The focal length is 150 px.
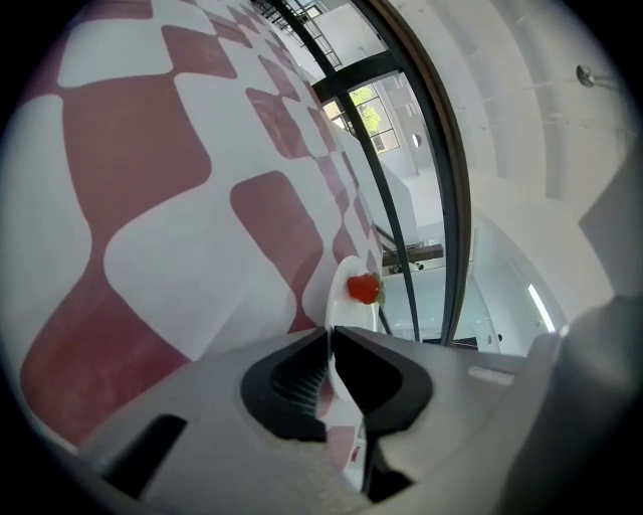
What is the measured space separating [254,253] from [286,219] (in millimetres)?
42

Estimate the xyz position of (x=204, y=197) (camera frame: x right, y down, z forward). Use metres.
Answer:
(-0.061, -0.030, 0.063)

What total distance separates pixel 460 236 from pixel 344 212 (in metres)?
0.47

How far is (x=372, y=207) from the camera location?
2.01 m

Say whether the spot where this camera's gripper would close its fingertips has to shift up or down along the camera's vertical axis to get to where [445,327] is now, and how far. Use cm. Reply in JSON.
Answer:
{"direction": "down", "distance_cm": 41.2}

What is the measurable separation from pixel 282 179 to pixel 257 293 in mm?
94

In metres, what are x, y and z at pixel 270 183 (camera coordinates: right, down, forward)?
(-0.041, -0.056, 0.107)

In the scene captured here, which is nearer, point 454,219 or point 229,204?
point 229,204

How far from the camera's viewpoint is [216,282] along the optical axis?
0.206ft

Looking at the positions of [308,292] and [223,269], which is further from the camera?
[308,292]

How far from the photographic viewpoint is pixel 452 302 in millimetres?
613

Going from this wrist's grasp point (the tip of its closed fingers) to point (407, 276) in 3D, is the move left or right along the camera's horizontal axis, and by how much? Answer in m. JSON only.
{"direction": "right", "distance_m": 0.366}

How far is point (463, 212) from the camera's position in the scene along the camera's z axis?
0.36 metres

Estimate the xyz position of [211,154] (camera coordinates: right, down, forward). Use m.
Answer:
(-0.066, -0.060, 0.067)

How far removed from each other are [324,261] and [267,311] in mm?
77

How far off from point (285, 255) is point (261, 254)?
20 millimetres

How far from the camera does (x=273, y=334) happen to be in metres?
0.08

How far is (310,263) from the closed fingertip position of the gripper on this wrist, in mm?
55

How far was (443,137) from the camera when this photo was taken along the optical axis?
275 mm

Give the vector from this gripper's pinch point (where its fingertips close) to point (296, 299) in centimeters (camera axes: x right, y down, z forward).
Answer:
(-2.8, -2.2, -0.4)

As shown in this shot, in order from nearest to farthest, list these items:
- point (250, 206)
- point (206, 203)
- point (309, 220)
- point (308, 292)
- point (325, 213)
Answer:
point (206, 203), point (250, 206), point (308, 292), point (309, 220), point (325, 213)

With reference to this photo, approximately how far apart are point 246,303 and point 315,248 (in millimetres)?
81

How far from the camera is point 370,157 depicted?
0.40 metres

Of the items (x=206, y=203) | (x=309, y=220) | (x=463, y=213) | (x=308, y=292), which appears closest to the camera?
(x=206, y=203)

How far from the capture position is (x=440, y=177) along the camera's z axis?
35.2cm

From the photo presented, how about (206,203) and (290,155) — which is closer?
(206,203)

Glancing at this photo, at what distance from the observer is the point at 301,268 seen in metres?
0.12
